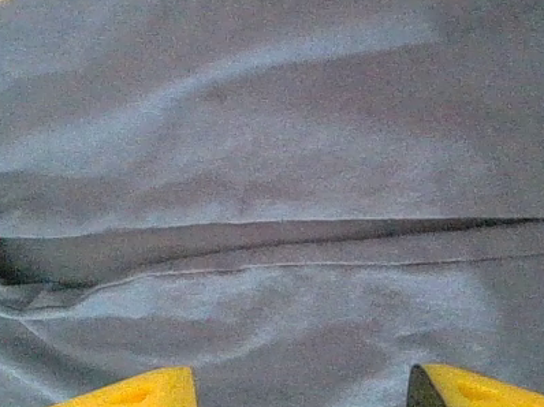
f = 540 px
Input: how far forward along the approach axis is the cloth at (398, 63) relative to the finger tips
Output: 4.6 in
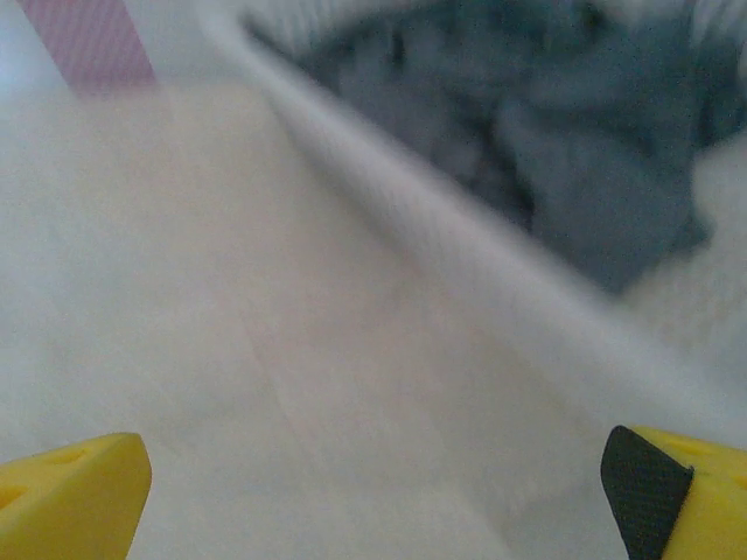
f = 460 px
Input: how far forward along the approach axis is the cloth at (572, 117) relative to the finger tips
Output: 8.8 in
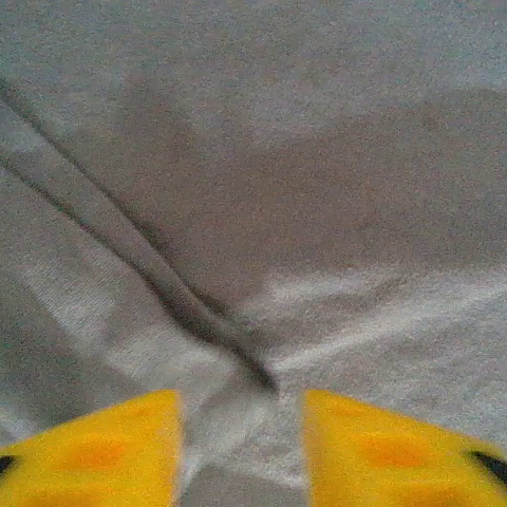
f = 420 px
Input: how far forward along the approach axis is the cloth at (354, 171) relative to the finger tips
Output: 1.8 in
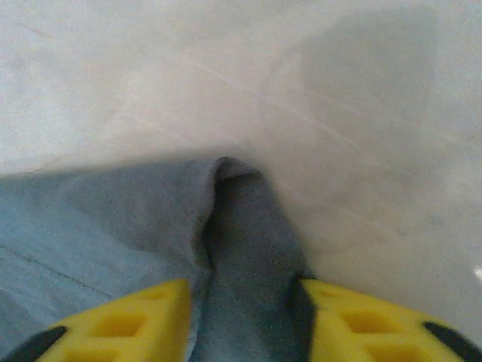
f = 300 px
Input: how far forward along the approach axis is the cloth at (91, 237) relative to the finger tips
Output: 0.8 in
